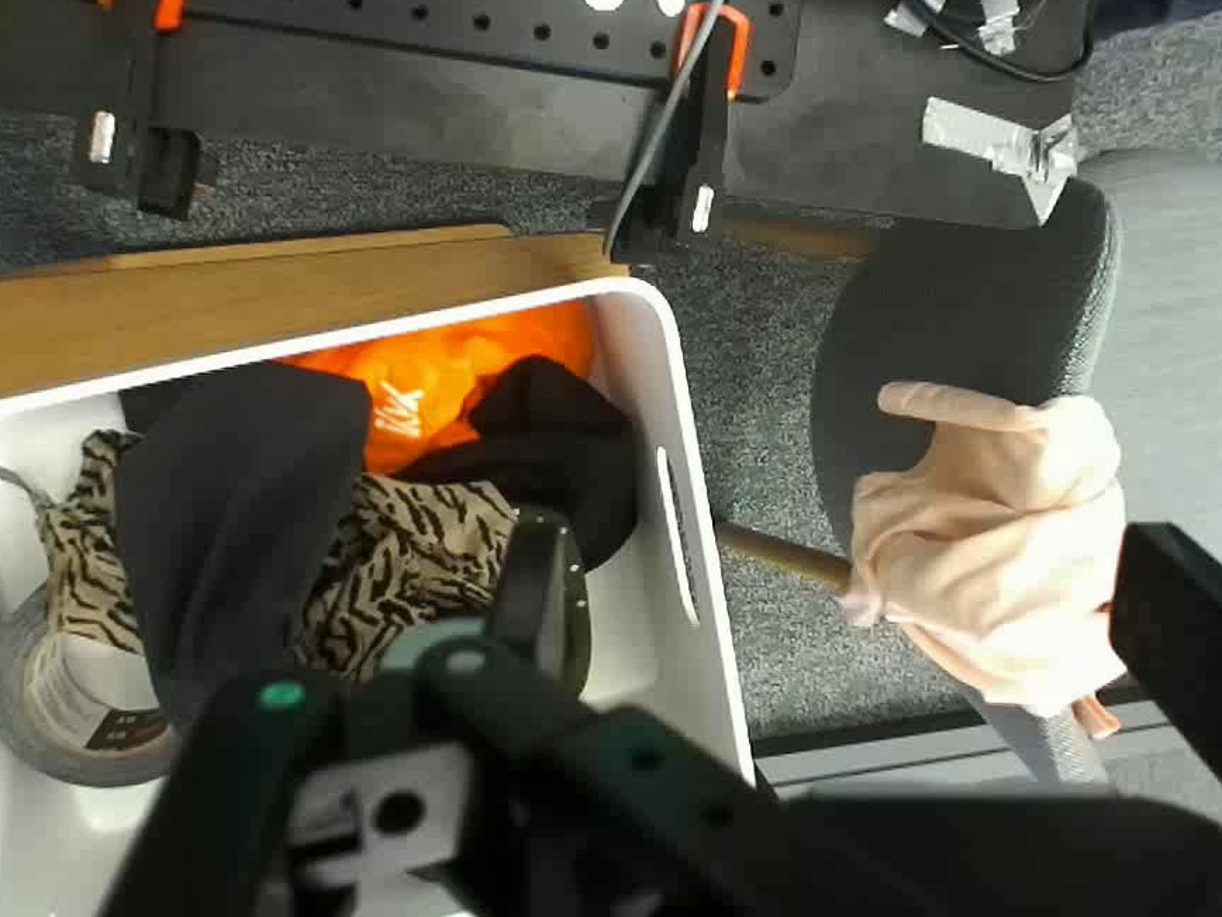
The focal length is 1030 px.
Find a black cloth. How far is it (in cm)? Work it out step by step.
Location: (552, 454)
Edge pixels: (515, 503), (575, 375)
Size in pixels = √((575 - 515)² + (503 - 375)²) = 141 px
Physical size ≈ 7.5 cm
Distance = focal length · physical size / size in pixels = 1030 · 7.5 / 141 = 54.8 cm
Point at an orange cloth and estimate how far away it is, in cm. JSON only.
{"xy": [427, 372], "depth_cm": 54.4}
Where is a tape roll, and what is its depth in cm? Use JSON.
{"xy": [89, 743], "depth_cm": 55.1}
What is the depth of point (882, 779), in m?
1.434
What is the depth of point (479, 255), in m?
0.586
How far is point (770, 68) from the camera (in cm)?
46.1
